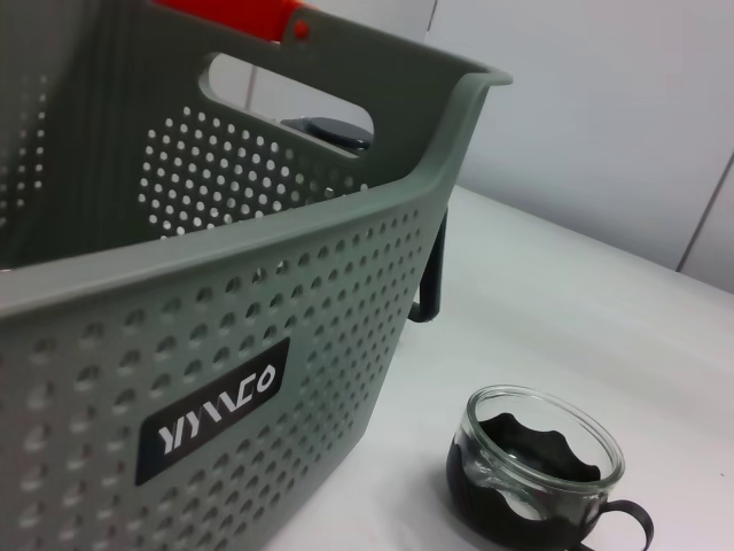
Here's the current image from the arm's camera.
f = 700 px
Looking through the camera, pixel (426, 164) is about 24.9 cm away.
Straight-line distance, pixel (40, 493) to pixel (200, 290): 5.3 cm.
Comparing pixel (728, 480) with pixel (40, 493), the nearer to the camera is pixel (40, 493).
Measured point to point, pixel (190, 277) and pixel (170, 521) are 7.9 cm apart.
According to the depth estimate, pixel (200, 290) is 16.1 cm from the camera.
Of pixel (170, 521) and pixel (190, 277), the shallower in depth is pixel (190, 277).
